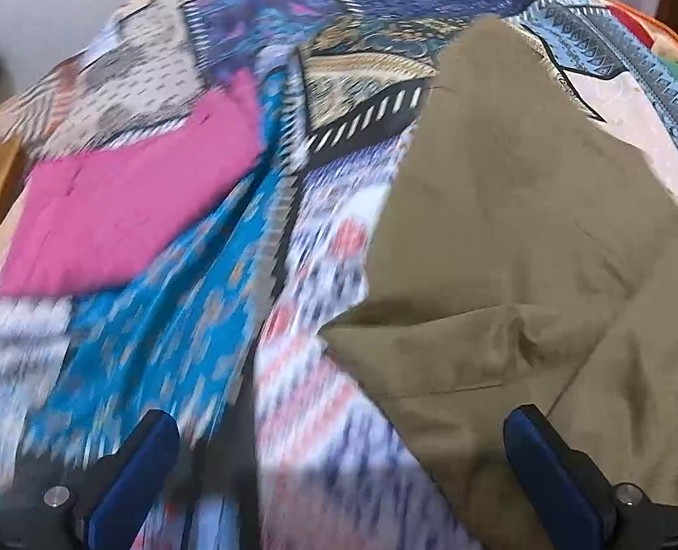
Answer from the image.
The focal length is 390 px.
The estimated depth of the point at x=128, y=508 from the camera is 7 centimetres.
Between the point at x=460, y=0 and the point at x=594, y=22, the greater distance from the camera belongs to the point at x=460, y=0.
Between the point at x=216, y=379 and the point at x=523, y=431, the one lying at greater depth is the point at x=216, y=379.
